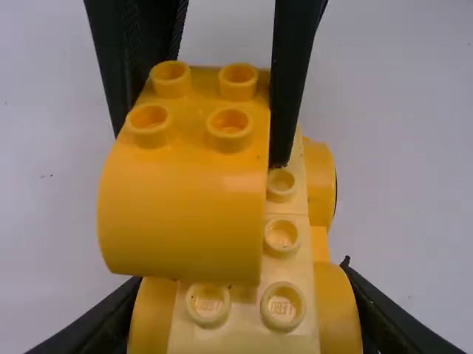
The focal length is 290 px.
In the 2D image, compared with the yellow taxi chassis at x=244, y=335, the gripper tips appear higher.
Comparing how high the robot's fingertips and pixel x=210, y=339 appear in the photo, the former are higher.
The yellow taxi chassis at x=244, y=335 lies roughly 3.7 centimeters from the fingertips.
